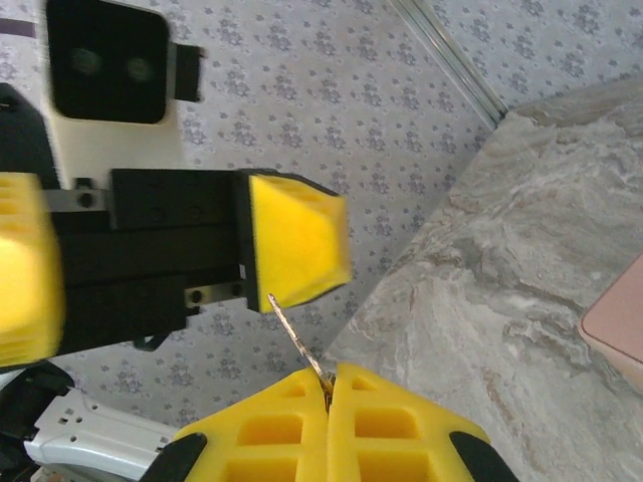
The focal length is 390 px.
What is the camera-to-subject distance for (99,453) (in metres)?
0.387

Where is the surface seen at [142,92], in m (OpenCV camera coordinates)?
(-0.071, -0.059, 0.154)

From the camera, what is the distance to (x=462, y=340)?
0.488m

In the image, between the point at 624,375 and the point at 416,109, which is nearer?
the point at 624,375

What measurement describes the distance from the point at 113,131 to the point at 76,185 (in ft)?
0.085

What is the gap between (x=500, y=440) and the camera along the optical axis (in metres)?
0.370

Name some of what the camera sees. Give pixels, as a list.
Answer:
- key [293, 335]

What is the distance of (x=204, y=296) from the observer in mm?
182

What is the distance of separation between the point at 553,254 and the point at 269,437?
490 mm

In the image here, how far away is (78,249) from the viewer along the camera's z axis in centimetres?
14.6

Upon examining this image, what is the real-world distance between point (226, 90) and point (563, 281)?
0.590m

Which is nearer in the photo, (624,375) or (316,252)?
(316,252)

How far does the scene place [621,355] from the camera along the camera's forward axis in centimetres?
26.0

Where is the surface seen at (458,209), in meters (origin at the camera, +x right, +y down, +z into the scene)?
(0.241, -0.057, 0.696)

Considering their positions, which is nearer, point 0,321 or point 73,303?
point 0,321

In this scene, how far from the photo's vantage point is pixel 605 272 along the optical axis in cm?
40.2

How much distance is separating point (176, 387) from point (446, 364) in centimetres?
48.9

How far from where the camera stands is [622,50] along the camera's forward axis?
58.5 centimetres
